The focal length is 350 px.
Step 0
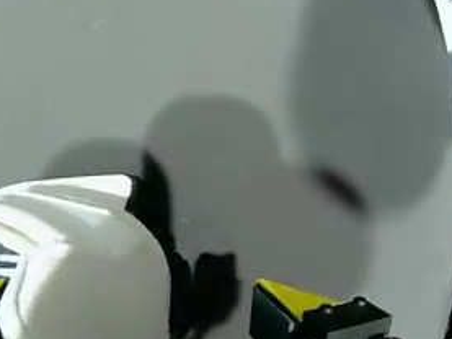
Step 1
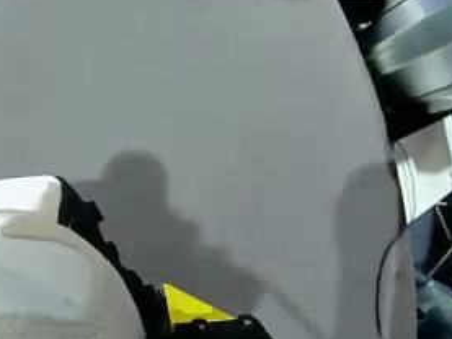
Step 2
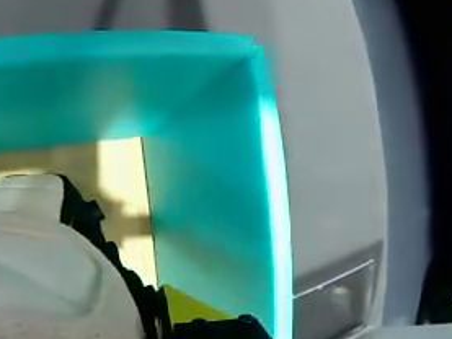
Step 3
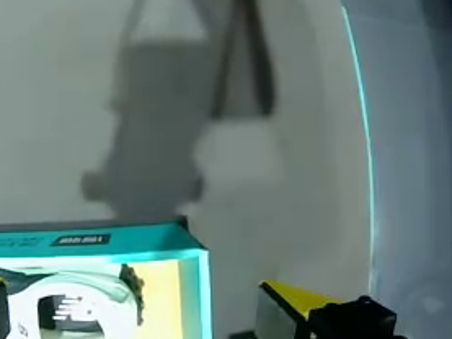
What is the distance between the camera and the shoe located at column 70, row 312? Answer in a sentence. The camera is 32.2 centimetres from the shoe located at column 70, row 312.
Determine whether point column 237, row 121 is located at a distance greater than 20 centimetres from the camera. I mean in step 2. no
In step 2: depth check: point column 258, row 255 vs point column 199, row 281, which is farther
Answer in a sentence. Point column 199, row 281 is the more distant one.
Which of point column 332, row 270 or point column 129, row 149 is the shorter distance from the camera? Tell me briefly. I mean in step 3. Should be point column 129, row 149.
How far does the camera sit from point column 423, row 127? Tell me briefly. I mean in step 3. 157.3 centimetres from the camera.
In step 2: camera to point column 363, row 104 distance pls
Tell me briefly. Around 36.2 centimetres.
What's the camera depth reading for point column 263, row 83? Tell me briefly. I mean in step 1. About 43.4 centimetres from the camera.
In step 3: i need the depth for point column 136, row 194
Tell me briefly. 39.3 centimetres from the camera.
